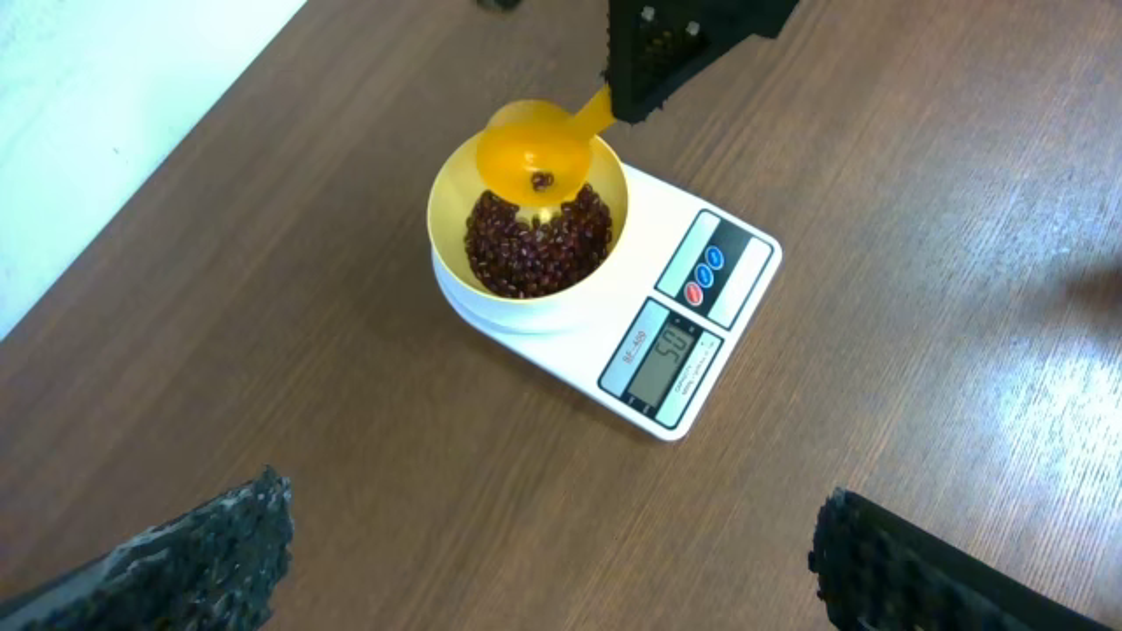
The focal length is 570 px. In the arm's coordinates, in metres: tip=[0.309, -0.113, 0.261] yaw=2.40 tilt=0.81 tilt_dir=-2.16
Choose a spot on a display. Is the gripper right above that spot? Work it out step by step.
Display: at (656, 374)
Where the gripper would land: (627, 520)
Offset right in the image ≈ 0.021 m
Offset up in the image ≈ 0.087 m
Image right, in the arm's axes = (cos(yaw), sin(yaw)) = (cos(2.40), sin(2.40)) = (-0.737, 0.675)
Image up, in the arm's axes = (-sin(yaw), cos(yaw)) = (-0.675, -0.737)
Move = offset right × image right + offset up × image up = 0.021 × (-0.737, 0.675) + 0.087 × (-0.675, -0.737) = (-0.074, -0.050) m
Goal = tip + move = (0.309, -0.113) + (-0.074, -0.050) = (0.235, -0.163) m
Length of the move = √((-0.074)² + (-0.050)²) = 0.089 m
Lined up (within 0.02 m)? 0.089 ≥ 0.02, so no
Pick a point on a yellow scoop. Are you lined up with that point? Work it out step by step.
Yellow scoop: at (535, 149)
Where the gripper would land: (627, 520)
Offset right in the image ≈ -0.040 m
Offset up in the image ≈ 0.195 m
Image right, in the arm's axes = (cos(yaw), sin(yaw)) = (cos(2.40), sin(2.40)) = (-0.737, 0.675)
Image up, in the arm's axes = (-sin(yaw), cos(yaw)) = (-0.675, -0.737)
Move = offset right × image right + offset up × image up = -0.040 × (-0.737, 0.675) + 0.195 × (-0.675, -0.737) = (-0.102, -0.171) m
Goal = tip + move = (0.309, -0.113) + (-0.102, -0.171) = (0.207, -0.284) m
Length of the move = √((-0.102)² + (-0.171)²) = 0.199 m
Lined up (within 0.02 m)? 0.199 ≥ 0.02, so no
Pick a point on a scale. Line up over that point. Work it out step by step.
Scale: at (688, 270)
Where the gripper would land: (627, 520)
Offset right in the image ≈ 0.045 m
Offset up in the image ≈ 0.155 m
Image right, in the arm's axes = (cos(yaw), sin(yaw)) = (cos(2.40), sin(2.40)) = (-0.737, 0.675)
Image up, in the arm's axes = (-sin(yaw), cos(yaw)) = (-0.675, -0.737)
Move = offset right × image right + offset up × image up = 0.045 × (-0.737, 0.675) + 0.155 × (-0.675, -0.737) = (-0.138, -0.084) m
Goal = tip + move = (0.309, -0.113) + (-0.138, -0.084) = (0.171, -0.197) m
Length of the move = √((-0.138)² + (-0.084)²) = 0.162 m
Lined up before the move (within 0.02 m)? 0.162 ≥ 0.02, so no
